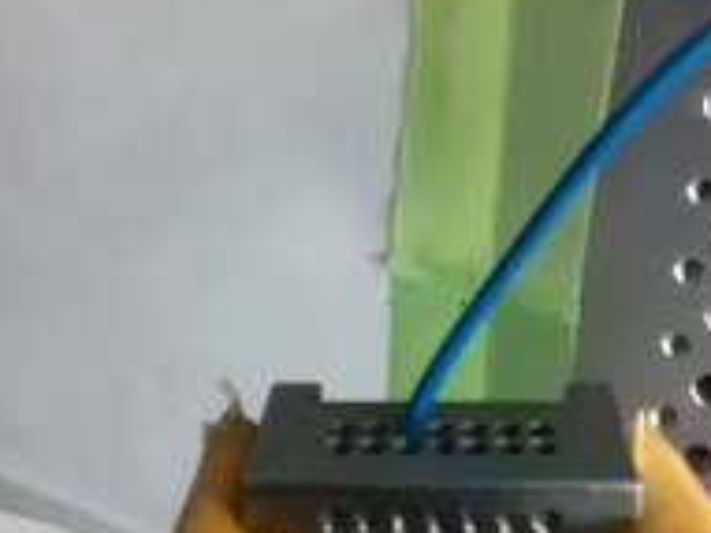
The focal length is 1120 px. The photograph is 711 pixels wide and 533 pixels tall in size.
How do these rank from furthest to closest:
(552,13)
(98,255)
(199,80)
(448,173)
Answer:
(98,255), (199,80), (448,173), (552,13)

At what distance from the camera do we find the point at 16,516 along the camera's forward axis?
1.234 ft

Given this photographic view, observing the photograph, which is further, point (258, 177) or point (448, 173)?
point (258, 177)

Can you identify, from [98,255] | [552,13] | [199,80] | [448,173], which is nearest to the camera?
[552,13]

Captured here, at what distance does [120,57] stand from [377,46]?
0.07 m

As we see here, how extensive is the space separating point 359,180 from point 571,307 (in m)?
0.06

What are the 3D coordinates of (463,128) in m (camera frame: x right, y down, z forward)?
(0.026, -0.034, 0.273)

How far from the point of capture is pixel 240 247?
31.2 centimetres

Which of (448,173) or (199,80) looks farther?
(199,80)

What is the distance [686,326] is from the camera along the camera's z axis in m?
0.27

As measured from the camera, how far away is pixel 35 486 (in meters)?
0.38

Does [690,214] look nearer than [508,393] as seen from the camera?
Yes

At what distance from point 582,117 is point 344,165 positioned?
0.210 ft

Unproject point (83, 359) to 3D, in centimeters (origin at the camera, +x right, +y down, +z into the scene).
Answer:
(-8.3, 2.9, 35.0)

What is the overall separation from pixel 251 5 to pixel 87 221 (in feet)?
0.28

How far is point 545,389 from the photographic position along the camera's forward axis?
0.29 meters

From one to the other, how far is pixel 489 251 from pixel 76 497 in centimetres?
17.5

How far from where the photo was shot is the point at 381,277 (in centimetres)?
29.6

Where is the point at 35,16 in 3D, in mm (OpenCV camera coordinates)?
(-86, -67, 314)

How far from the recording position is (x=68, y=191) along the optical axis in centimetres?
33.0

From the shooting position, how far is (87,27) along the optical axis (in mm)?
309

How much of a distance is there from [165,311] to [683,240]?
0.15 m

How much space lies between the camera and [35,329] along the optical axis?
13.93 inches
